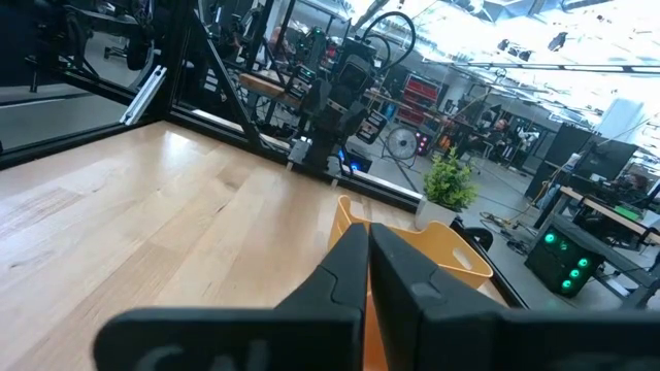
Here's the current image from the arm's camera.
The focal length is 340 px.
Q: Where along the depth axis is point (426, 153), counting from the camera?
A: roughly 188.0 in
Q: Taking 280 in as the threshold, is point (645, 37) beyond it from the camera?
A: no
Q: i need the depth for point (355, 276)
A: roughly 2.8 in
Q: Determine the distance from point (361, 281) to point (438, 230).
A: roughly 20.0 in
